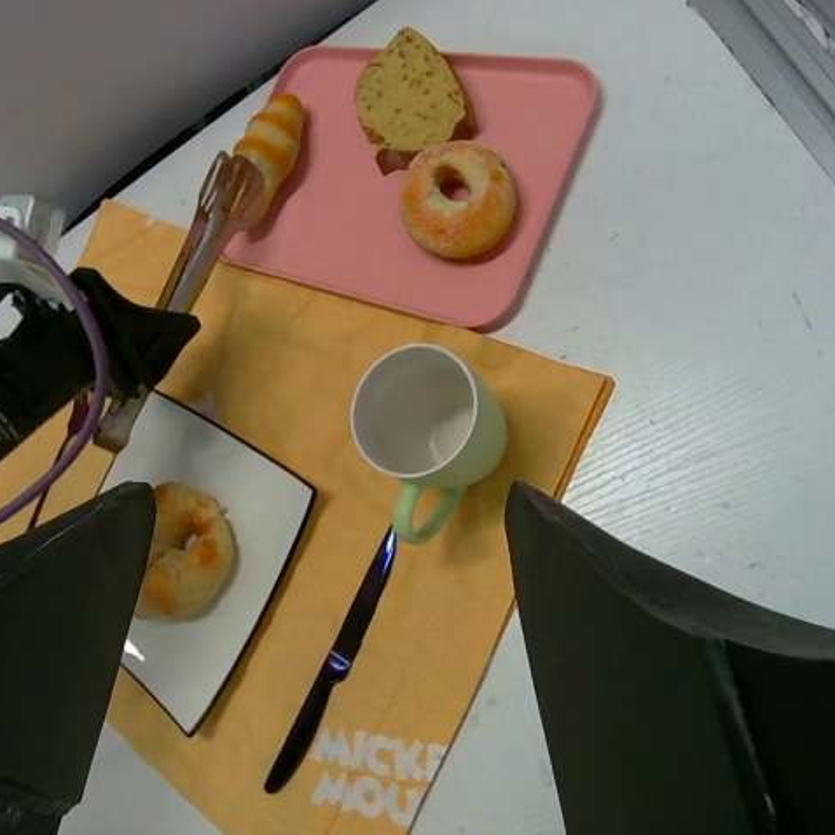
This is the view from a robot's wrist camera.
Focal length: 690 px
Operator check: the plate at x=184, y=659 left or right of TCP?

I'd say left.

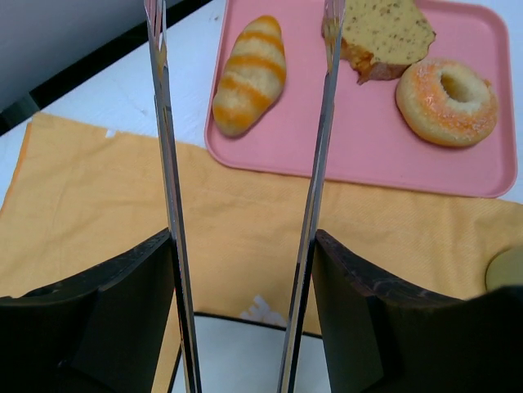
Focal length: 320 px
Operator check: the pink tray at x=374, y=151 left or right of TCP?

I'd say right.

